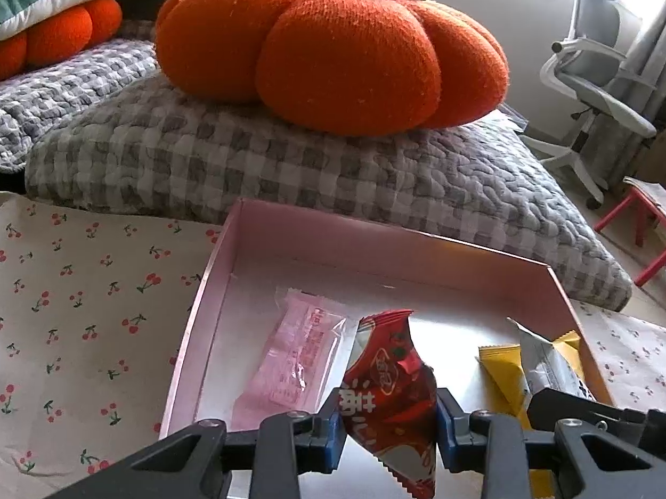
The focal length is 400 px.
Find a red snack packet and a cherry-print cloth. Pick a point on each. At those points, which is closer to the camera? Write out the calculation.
Red snack packet: pixel (388, 405), depth ≈ 12.4 cm
Cherry-print cloth: pixel (78, 302), depth ≈ 20.7 cm
Depths: 12.4 < 20.7
Answer: red snack packet
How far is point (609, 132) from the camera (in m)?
1.674
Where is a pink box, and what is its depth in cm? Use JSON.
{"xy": [462, 290], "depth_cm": 32.0}
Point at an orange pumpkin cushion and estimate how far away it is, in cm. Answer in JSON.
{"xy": [341, 49], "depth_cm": 23.1}
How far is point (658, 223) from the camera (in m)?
1.568
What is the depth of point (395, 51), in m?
0.241
